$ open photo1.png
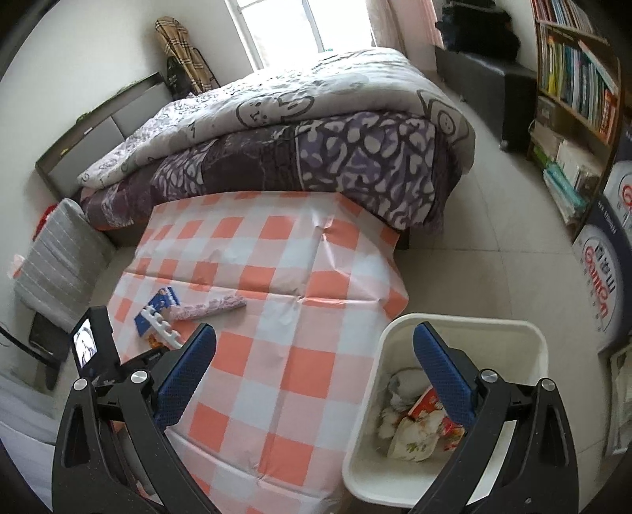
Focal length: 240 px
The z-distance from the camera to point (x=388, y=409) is 39.0 cm.
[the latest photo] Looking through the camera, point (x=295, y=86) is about 52.2 cm away.
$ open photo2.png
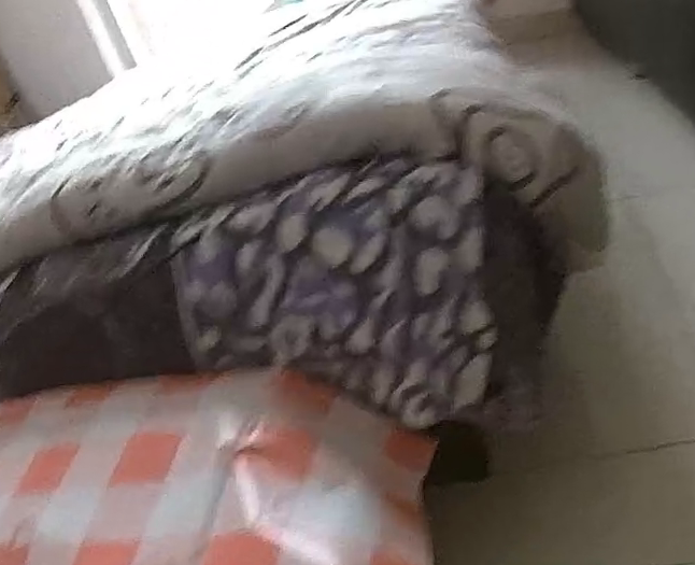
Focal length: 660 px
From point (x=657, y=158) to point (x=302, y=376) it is 99.1 cm.
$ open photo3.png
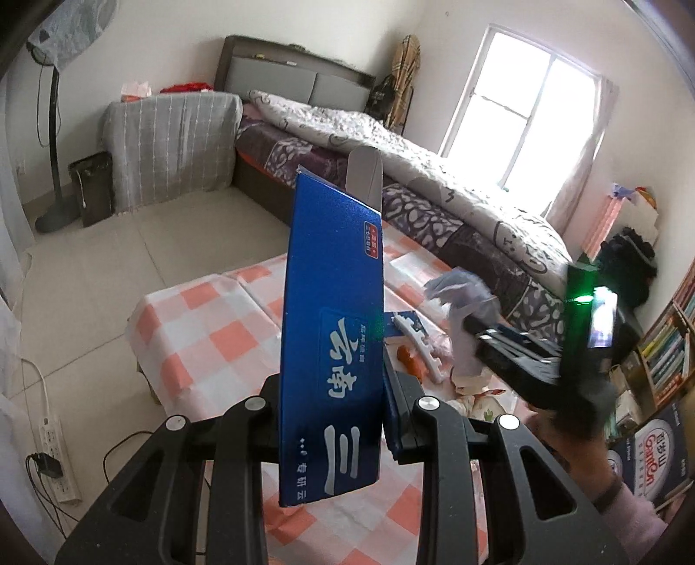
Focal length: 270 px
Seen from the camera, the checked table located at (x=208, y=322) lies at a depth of 36.9 cm.
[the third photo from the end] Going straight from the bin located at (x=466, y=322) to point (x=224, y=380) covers 31.2 cm.
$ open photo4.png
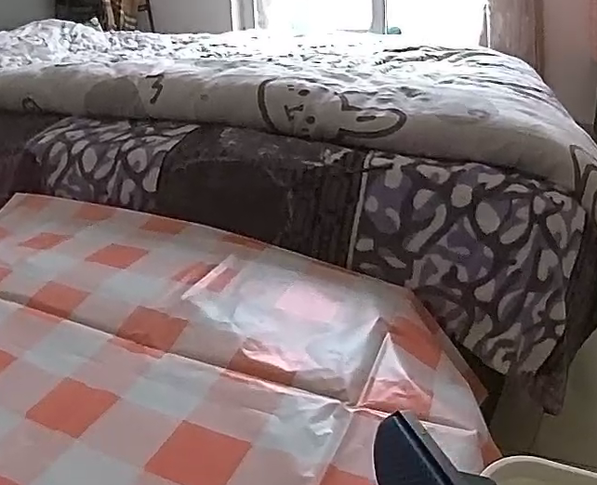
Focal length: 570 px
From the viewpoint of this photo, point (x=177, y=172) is 74.3 cm away.
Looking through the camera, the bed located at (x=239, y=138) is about 76.5 cm away.
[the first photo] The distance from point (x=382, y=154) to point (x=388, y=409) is 47.5 cm.
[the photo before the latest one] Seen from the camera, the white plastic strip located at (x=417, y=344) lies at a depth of 42.6 cm.
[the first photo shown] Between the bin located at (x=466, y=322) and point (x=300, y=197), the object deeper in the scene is point (x=300, y=197).
